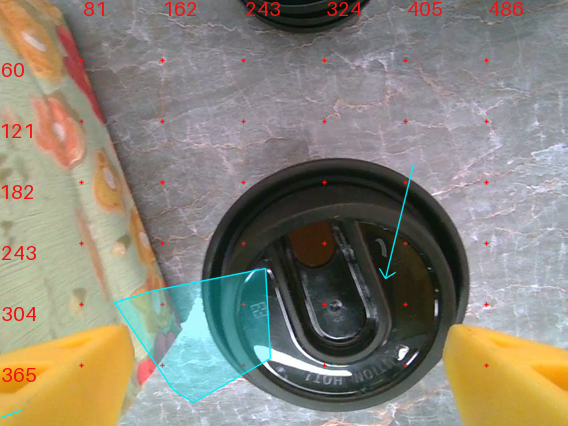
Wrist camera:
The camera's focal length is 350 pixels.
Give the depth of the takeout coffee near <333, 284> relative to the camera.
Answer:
10.8cm
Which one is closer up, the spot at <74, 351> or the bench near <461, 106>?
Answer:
The spot at <74, 351>
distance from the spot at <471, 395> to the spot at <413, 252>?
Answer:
3.8cm
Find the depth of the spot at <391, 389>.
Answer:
11.4cm
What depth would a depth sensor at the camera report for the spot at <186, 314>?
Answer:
23.6cm
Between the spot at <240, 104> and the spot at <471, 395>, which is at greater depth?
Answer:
The spot at <240, 104>
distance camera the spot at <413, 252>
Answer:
10.3cm
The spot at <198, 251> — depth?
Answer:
22.9cm
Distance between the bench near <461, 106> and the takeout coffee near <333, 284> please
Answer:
16.6cm
